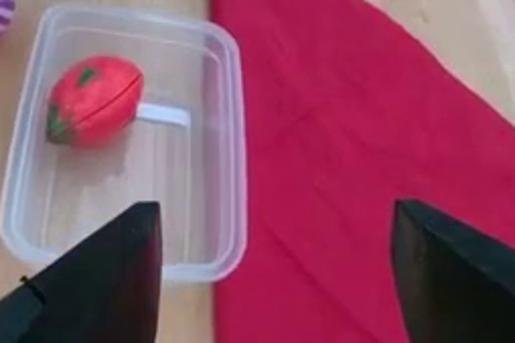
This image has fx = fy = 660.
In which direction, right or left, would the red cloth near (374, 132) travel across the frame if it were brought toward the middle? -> left
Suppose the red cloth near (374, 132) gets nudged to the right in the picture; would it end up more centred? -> no
